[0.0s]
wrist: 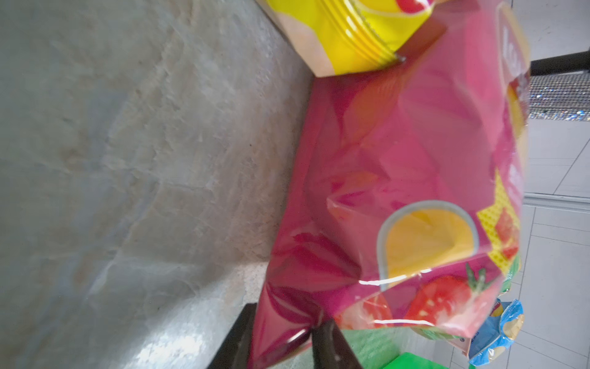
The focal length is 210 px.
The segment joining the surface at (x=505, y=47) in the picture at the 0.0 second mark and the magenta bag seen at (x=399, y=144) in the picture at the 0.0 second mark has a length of 55 millimetres.
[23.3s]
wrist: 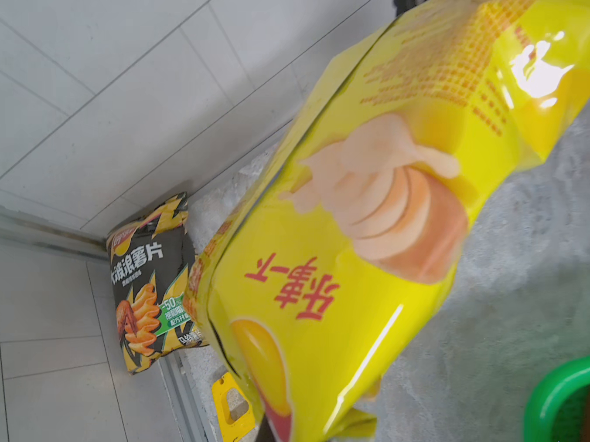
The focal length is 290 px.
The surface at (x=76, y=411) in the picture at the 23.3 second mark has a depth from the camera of 301 millimetres.
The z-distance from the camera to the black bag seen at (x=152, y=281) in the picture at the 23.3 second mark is 384 millimetres.
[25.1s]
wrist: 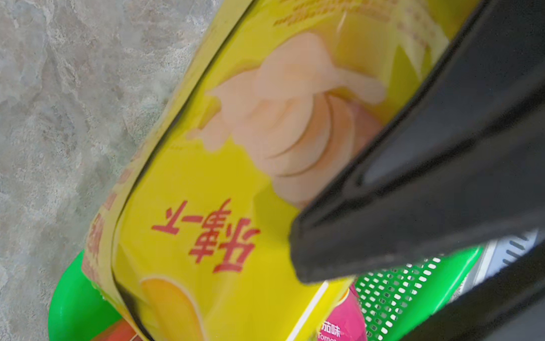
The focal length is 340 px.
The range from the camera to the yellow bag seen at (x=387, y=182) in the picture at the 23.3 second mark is 80 millimetres.
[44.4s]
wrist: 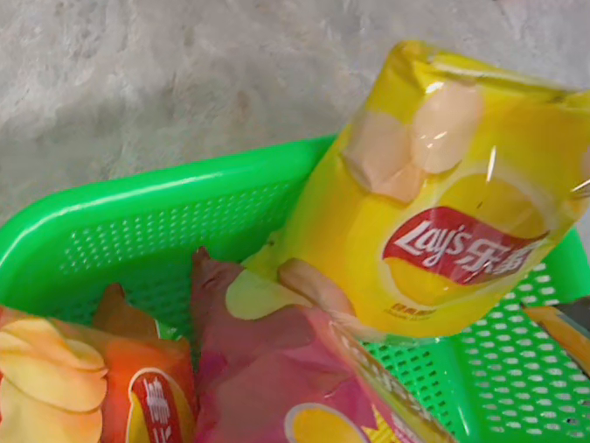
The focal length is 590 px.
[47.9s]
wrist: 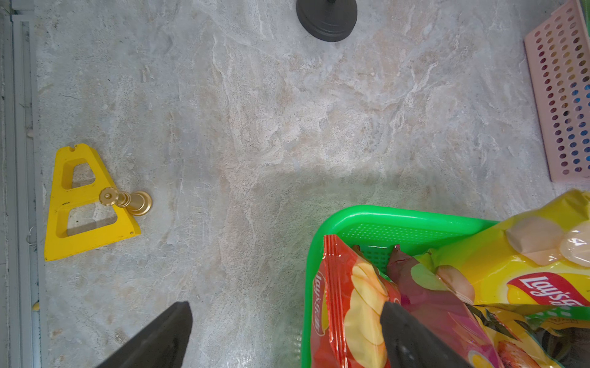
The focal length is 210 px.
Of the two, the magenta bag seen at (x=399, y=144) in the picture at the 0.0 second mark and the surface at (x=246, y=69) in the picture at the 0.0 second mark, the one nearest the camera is the magenta bag seen at (x=399, y=144) in the picture at the 0.0 second mark.
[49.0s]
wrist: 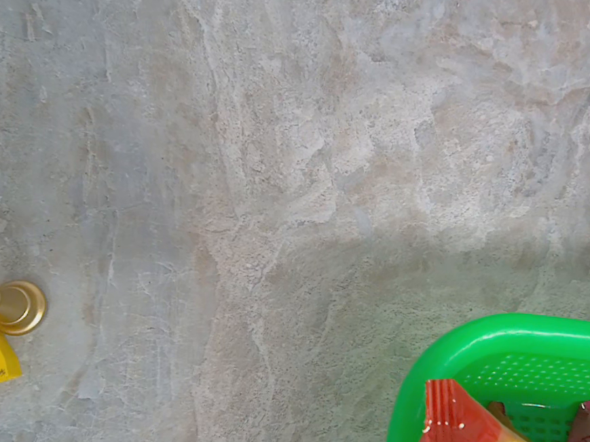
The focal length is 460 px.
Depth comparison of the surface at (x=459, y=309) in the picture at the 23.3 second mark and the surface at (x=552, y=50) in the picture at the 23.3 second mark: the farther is the surface at (x=459, y=309) in the picture at the 23.3 second mark.
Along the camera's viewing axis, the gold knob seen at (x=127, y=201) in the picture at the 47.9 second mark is 234 millimetres out.
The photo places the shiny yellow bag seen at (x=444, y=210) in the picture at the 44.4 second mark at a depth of 320 millimetres.
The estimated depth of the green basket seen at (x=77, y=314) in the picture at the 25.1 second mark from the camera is 273 millimetres.
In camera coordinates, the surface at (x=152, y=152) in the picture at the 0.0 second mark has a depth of 77 millimetres.
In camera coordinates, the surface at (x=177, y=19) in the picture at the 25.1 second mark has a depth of 397 millimetres.
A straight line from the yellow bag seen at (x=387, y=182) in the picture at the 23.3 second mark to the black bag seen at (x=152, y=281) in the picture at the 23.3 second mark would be 381 millimetres long.
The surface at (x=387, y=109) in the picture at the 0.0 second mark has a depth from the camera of 77 millimetres.
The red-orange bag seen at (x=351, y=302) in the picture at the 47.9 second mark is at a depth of 136 millimetres.
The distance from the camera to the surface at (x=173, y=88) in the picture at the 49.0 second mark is 334 millimetres.
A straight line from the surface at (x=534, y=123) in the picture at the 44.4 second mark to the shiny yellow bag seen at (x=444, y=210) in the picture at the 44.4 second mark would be 53 millimetres long.
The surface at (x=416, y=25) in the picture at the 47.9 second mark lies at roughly 406 millimetres from the camera.
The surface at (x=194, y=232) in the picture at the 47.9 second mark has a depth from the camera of 280 millimetres.
